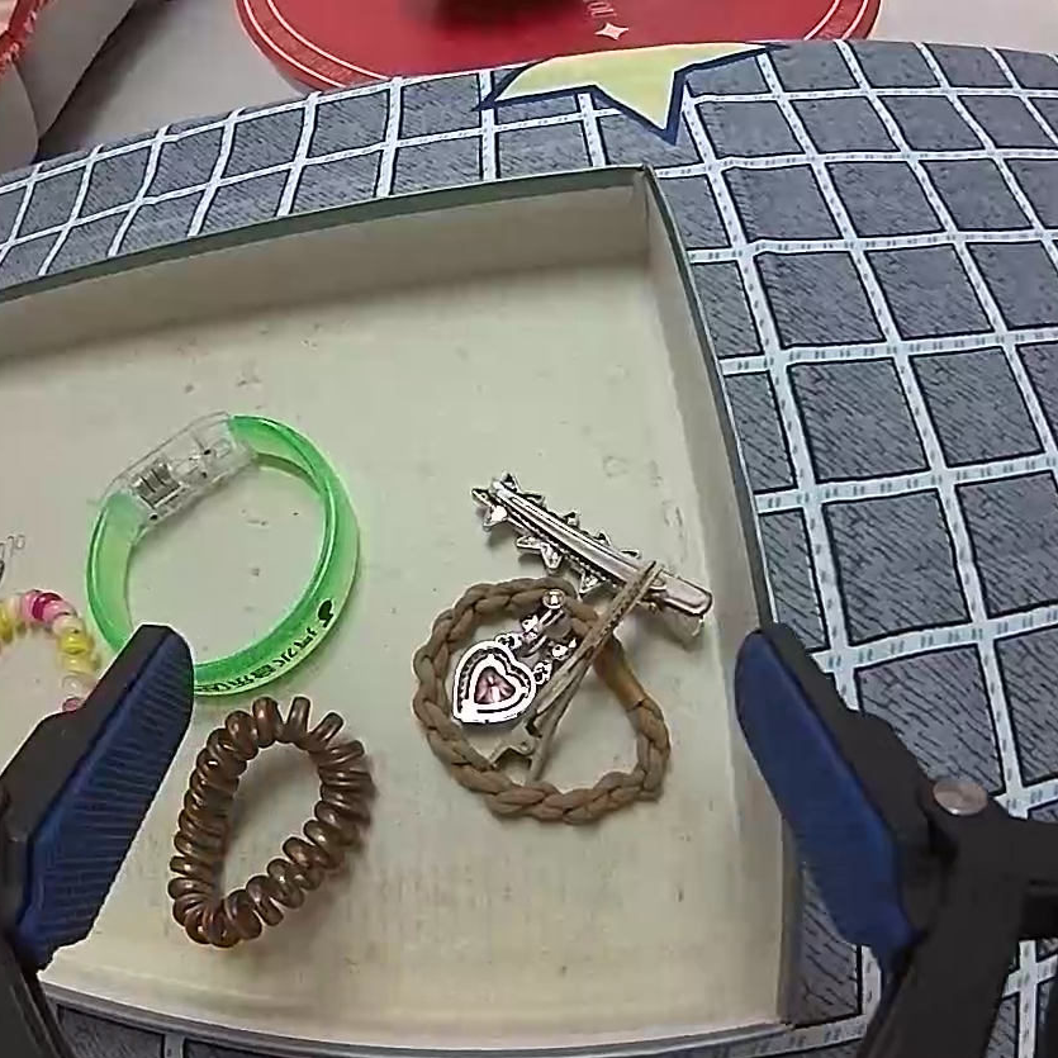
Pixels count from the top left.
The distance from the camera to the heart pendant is 164 millimeters.
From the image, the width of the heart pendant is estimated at 19 millimeters.
